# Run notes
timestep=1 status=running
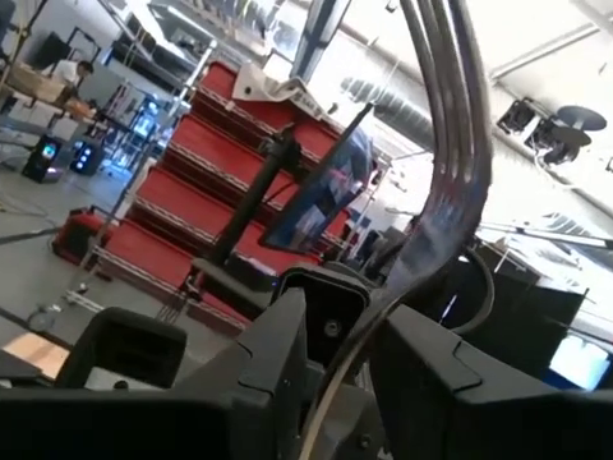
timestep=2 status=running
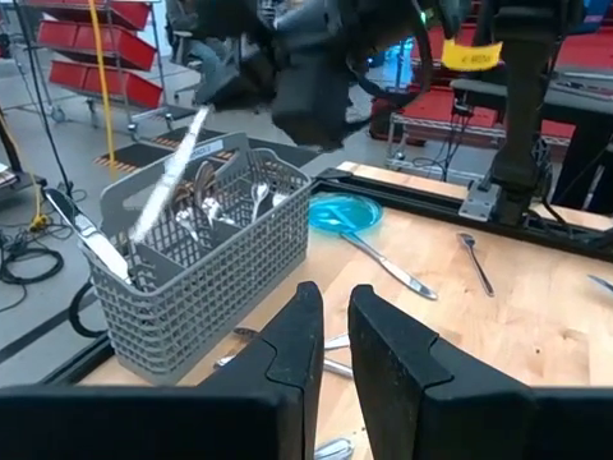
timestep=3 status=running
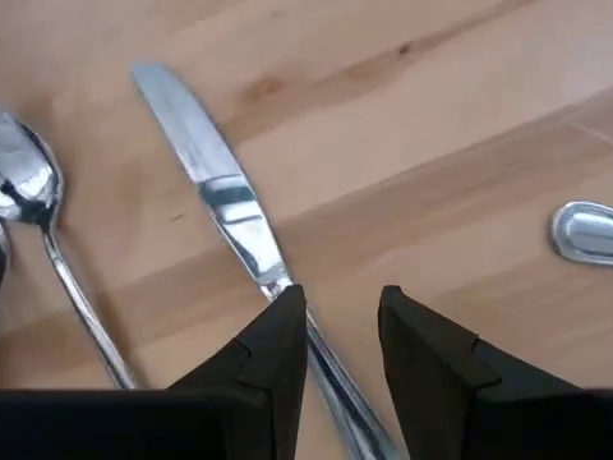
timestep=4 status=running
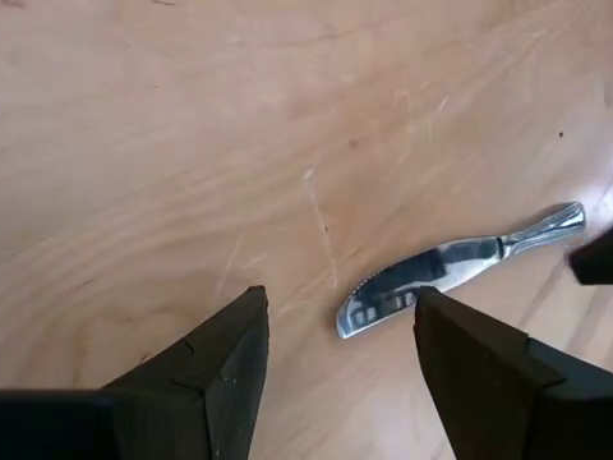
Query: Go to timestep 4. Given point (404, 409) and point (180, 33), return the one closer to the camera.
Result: point (180, 33)
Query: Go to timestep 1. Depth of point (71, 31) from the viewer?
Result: 14 feet
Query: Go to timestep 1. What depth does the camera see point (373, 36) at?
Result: 13 feet
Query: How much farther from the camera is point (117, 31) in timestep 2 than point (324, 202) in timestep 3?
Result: 10 feet
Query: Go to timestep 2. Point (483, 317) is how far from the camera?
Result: 2 feet
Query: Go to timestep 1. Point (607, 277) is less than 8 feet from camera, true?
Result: no
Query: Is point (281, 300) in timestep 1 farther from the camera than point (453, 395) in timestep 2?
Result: yes
